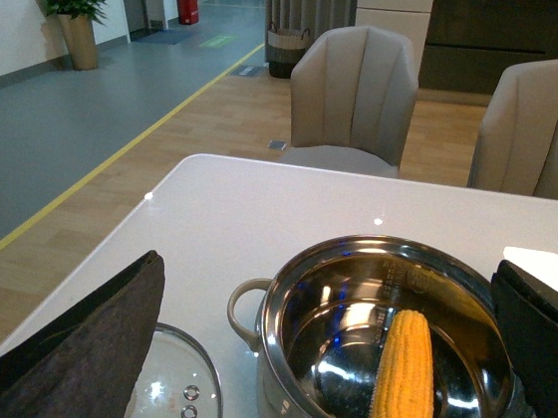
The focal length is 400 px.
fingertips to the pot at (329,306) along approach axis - 24 centimetres
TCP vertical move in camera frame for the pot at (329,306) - down
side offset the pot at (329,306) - right 4 centimetres
